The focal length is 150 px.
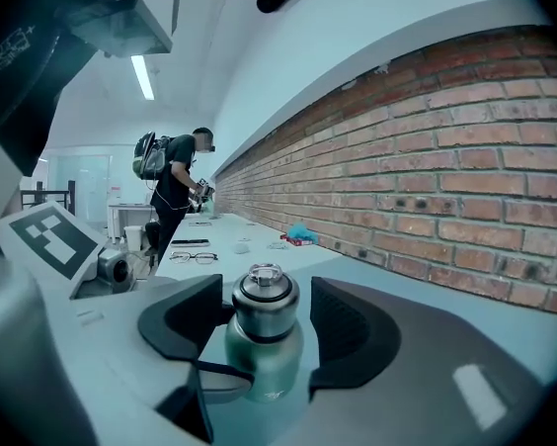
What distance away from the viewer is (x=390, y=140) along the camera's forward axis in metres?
0.356

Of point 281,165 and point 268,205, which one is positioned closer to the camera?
point 281,165

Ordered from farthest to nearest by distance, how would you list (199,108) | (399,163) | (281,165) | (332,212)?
(199,108) > (281,165) > (332,212) > (399,163)

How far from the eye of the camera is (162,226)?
102.5cm

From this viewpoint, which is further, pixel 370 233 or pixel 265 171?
pixel 265 171

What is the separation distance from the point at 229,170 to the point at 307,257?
1.981 meters

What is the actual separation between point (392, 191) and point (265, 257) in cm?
45.0

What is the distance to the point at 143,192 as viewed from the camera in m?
2.394

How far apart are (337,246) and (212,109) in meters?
4.049

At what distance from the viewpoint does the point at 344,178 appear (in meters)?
0.522

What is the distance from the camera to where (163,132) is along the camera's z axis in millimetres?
2531

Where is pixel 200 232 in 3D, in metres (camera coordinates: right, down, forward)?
(-0.403, 0.057, 0.716)

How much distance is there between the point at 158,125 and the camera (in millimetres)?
2412

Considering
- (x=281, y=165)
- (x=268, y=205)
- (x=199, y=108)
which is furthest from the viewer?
(x=199, y=108)

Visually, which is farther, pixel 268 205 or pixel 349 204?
pixel 268 205

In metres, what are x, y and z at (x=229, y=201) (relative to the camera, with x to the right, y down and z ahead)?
(-0.714, -0.314, 2.073)

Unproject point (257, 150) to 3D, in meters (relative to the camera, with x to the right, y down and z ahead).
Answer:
(-0.179, -0.622, 1.180)

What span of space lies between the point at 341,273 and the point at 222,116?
2.724m

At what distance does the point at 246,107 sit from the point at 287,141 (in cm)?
62.7

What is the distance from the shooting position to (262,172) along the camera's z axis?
3.670 feet

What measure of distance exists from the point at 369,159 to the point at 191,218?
1322mm

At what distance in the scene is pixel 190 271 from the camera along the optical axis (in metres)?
0.352

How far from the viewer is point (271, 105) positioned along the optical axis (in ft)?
2.244
